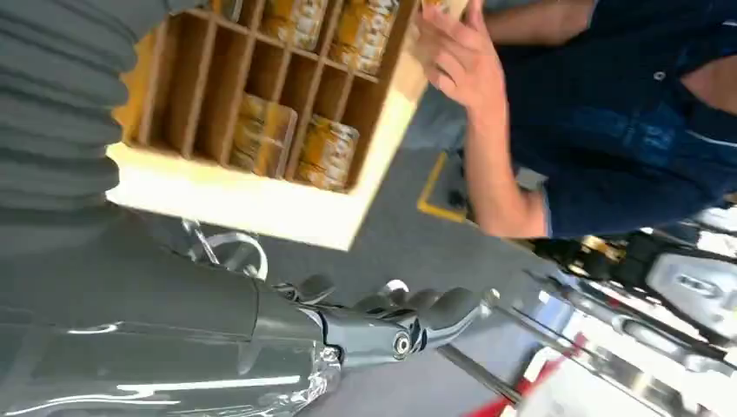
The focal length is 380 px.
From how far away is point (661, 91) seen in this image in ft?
1.667

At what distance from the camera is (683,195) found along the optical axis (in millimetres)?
502

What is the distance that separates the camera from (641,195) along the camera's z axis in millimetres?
511

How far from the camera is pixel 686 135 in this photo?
0.498 metres

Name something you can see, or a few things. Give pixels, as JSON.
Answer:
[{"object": "box", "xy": [253, 204]}]

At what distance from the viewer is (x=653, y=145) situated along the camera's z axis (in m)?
0.512
